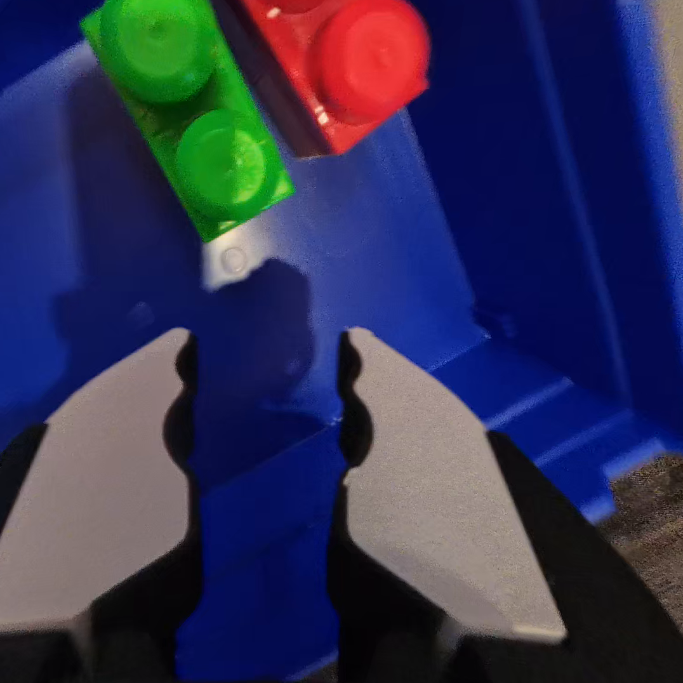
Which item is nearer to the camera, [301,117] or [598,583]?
[598,583]

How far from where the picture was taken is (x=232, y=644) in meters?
0.170

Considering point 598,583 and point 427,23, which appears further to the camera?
point 427,23

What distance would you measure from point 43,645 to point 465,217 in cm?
20.1

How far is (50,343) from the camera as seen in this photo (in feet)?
0.652

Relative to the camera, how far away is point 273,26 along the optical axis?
13.9 centimetres

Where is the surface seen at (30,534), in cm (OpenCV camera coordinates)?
(-4.4, 2.7, 6.5)

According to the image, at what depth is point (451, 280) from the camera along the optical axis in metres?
0.240

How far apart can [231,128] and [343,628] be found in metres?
0.149

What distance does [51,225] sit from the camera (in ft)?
0.612

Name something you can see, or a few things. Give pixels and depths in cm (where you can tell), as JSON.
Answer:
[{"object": "green two-stud block", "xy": [188, 99]}, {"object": "red two-stud block", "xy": [320, 0], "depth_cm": 13.5}]

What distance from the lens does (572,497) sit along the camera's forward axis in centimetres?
17.0

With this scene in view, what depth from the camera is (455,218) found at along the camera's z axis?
22.3 centimetres

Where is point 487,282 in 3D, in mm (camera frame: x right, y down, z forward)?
(59, -24, 227)

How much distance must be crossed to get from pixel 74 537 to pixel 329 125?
127 mm

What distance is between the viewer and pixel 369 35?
0.419 ft

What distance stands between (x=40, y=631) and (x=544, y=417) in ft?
0.602
